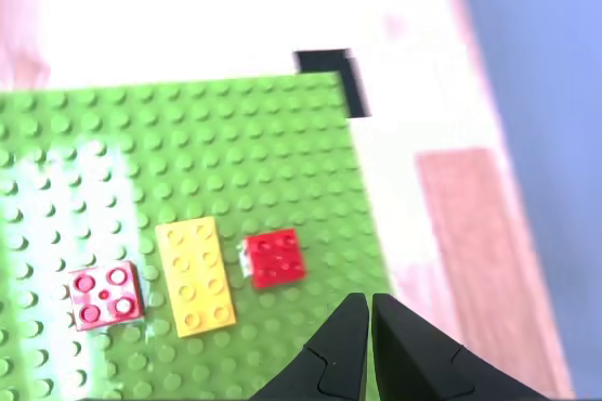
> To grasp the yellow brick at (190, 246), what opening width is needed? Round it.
The physical width of the yellow brick at (190, 246) comes out to 3 cm.
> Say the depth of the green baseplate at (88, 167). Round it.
The z-distance from the camera to the green baseplate at (88, 167) is 25 cm.
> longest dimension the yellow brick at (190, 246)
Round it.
The actual length of the yellow brick at (190, 246) is close to 6 cm.
